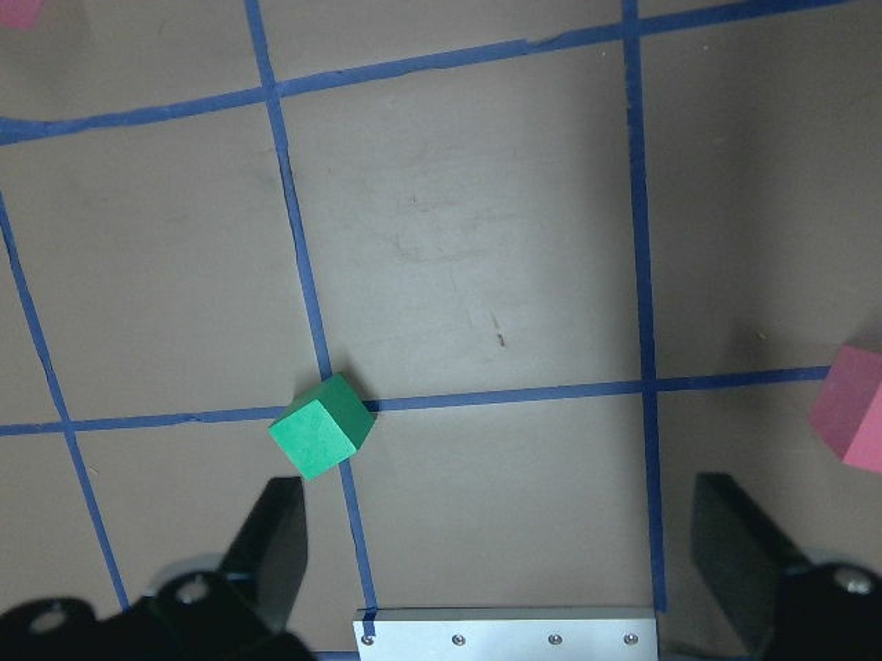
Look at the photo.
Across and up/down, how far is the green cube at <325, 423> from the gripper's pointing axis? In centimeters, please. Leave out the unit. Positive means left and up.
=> (10.5, -8.6)
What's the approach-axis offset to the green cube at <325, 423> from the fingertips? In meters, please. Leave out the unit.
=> 0.276
